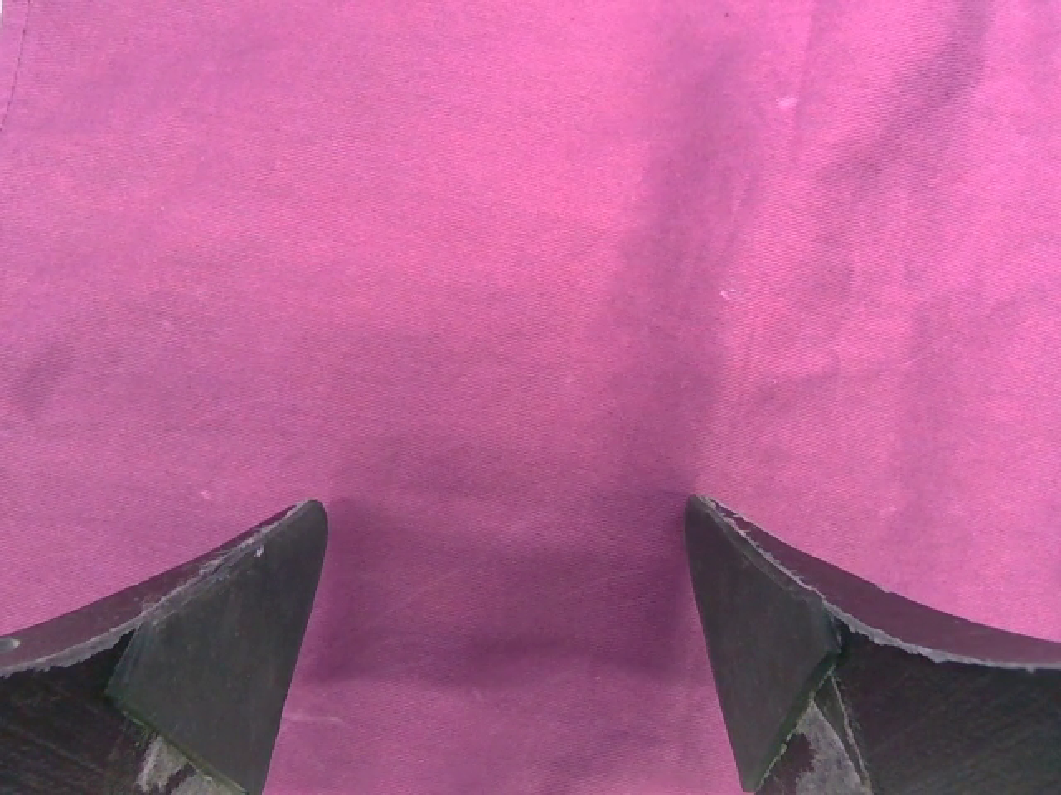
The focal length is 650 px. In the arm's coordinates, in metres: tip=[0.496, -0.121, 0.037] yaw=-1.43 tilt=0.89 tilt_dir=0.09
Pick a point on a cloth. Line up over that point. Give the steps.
Cloth: pixel (494, 277)
Where the gripper would land: (503, 501)
Error right in the image ≈ -0.003 m
Error up in the image ≈ 0.058 m
Image right, in the arm's axes = (cos(yaw), sin(yaw)) = (cos(-1.43), sin(-1.43)) = (0.140, -0.990)
Image up, in the arm's axes = (-sin(yaw), cos(yaw)) = (0.990, 0.140)
Move = error right * image right + error up * image up = -0.003 * (0.140, -0.990) + 0.058 * (0.990, 0.140) = (0.057, 0.011) m
New position = tip + move = (0.496, -0.121) + (0.057, 0.011) = (0.553, -0.110) m
Length of the move = sqrt(0.057^2 + 0.011^2) = 0.058 m
Already lined up (within 0.02 m)? 0.058 >= 0.02, so no
